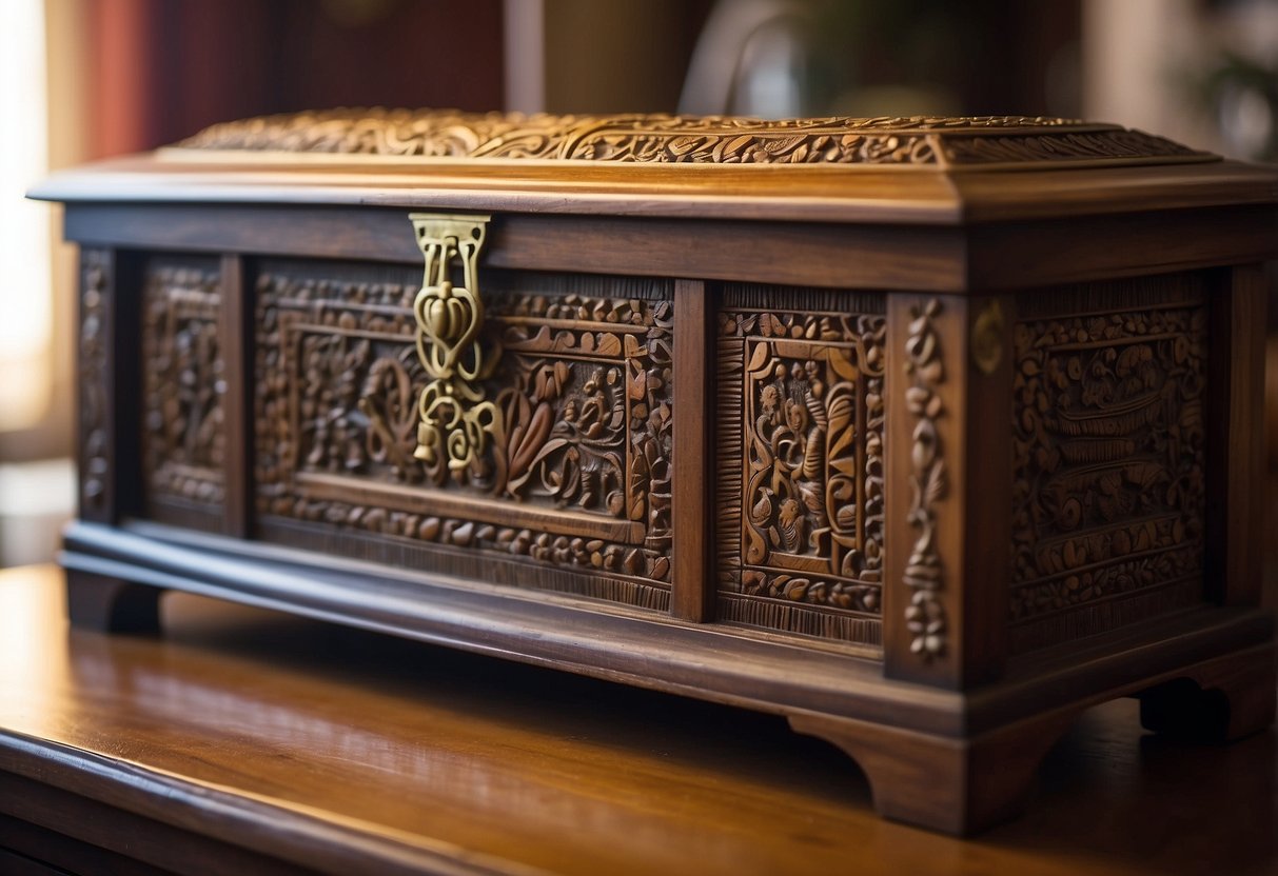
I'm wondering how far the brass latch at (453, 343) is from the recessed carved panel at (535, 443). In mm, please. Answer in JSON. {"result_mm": 49}
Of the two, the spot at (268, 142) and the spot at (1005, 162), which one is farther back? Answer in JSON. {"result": "spot at (268, 142)"}
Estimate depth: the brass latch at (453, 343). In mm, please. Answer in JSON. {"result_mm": 919}
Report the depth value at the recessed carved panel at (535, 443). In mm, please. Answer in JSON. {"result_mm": 904}
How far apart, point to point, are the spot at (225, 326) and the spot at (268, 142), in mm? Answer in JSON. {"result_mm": 74}
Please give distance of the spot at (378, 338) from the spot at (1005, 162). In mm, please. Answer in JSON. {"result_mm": 261}
